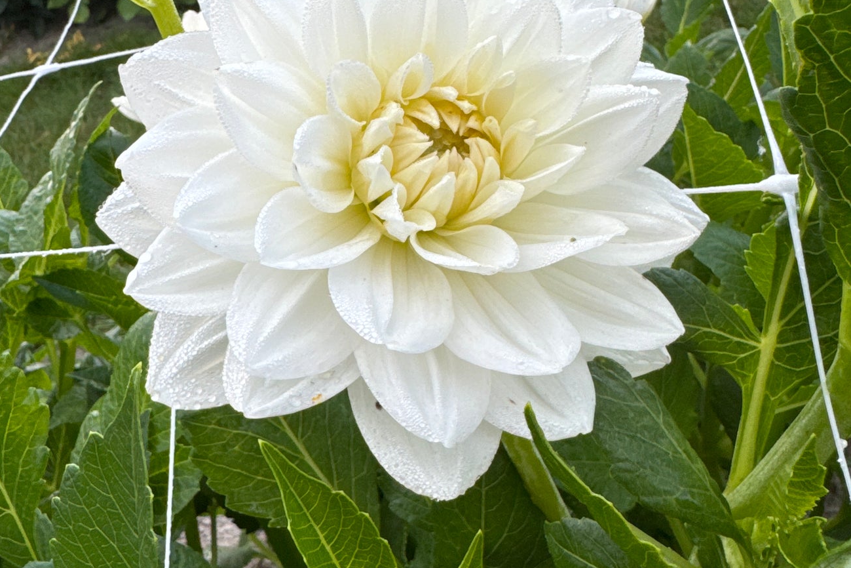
- Length of the straight line joining the serrated green leaf @ x=113, y=566 and the dahlia petal @ x=422, y=454, in centimeters?
- About 9.1 centimeters
- Find the depth of the serrated green leaf @ x=113, y=566. Report lengths in centimeters.
- About 45.6 centimeters
